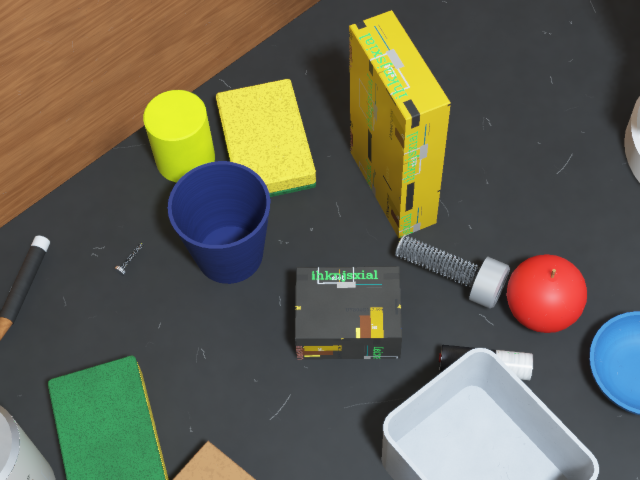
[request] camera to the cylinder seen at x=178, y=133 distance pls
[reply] 0.90 metres.
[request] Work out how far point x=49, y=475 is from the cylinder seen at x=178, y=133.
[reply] About 0.29 metres, straight-line.
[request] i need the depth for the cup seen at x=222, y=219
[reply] I'd say 0.91 metres.
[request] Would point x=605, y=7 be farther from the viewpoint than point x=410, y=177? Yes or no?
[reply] yes
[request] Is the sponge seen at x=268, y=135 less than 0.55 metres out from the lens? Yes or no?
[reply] no
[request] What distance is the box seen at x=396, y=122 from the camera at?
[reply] Looks like 0.79 metres.
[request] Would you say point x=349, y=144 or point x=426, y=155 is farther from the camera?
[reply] It would be point x=349, y=144.
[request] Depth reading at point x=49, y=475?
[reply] Looks like 0.80 metres.
